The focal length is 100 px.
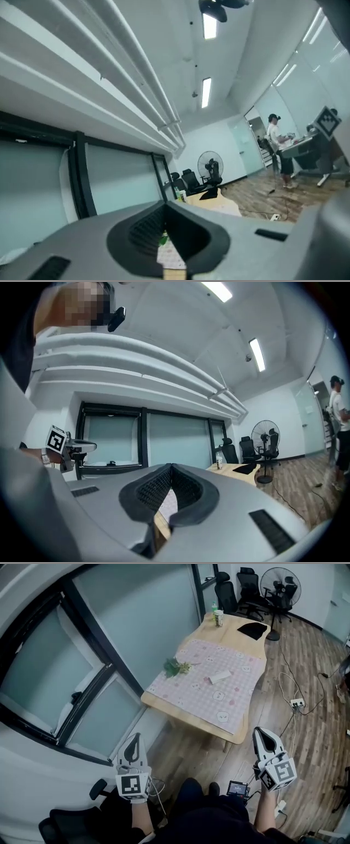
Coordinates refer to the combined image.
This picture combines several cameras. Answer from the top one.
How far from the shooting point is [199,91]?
3.139 metres

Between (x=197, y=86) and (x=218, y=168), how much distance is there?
2400 mm

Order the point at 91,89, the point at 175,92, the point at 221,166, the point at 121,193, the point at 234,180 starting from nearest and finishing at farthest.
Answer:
the point at 91,89
the point at 121,193
the point at 221,166
the point at 175,92
the point at 234,180

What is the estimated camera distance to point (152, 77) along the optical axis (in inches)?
30.62

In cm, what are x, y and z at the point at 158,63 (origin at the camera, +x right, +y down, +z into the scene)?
(-31.6, -155.6, 181.8)

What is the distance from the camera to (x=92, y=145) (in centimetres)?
89.0

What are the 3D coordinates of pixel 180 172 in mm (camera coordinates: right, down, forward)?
(193, 1110, 3376)

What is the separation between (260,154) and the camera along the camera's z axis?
3.326m

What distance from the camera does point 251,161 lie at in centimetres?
335.3

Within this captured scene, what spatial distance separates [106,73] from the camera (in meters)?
0.559

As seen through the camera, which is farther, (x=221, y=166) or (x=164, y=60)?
(x=221, y=166)

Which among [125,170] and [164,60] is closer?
[125,170]

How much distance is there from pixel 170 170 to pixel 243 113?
3672 millimetres

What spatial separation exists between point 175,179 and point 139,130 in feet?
4.199

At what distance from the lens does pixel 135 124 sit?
1339 millimetres

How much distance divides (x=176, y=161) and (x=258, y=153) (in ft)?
10.500

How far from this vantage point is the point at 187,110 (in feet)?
13.066
